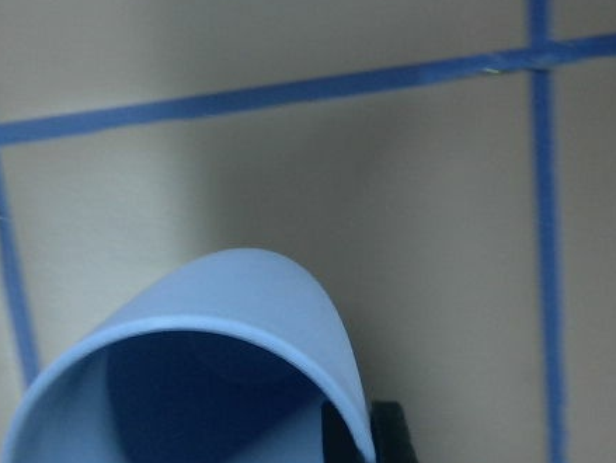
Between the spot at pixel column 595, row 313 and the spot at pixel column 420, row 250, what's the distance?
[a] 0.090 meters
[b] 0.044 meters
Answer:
a
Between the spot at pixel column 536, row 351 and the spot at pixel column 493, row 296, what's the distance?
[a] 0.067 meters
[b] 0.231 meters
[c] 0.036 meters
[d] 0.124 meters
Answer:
c
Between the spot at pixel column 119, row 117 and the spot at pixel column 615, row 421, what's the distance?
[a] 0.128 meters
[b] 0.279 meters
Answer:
b
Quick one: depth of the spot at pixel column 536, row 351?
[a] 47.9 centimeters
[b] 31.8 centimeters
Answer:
b
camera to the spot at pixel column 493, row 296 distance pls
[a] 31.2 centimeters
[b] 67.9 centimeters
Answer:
a
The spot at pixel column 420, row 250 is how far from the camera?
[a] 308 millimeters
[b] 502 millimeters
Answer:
a
